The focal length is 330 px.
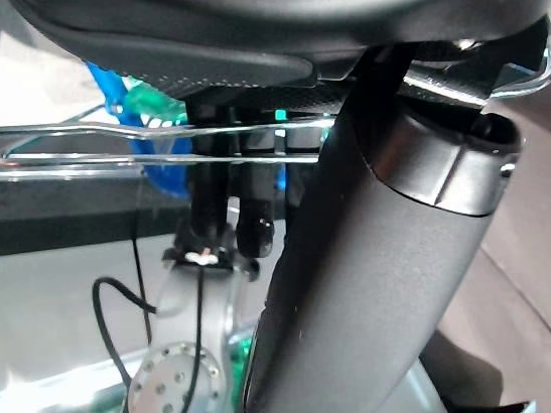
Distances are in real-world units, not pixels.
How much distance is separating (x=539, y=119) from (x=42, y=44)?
1.232m

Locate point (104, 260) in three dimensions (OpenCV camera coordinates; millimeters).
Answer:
(-462, 145, 912)

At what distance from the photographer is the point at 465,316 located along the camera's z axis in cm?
120.2

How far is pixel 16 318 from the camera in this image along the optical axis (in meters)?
0.763

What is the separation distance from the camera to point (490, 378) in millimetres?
1156

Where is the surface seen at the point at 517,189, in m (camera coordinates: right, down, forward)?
(0.745, -0.050, 0.972)

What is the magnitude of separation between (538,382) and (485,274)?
1.155ft

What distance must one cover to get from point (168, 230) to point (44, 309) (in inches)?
13.49

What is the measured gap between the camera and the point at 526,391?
1059 millimetres

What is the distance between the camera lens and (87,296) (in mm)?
841

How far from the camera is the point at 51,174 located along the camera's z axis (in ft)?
2.219

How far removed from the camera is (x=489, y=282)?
3.676ft

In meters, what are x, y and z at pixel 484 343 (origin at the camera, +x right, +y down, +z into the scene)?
(0.747, 0.493, 1.160)

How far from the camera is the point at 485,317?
1.146m

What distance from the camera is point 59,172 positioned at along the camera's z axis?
2.242 ft
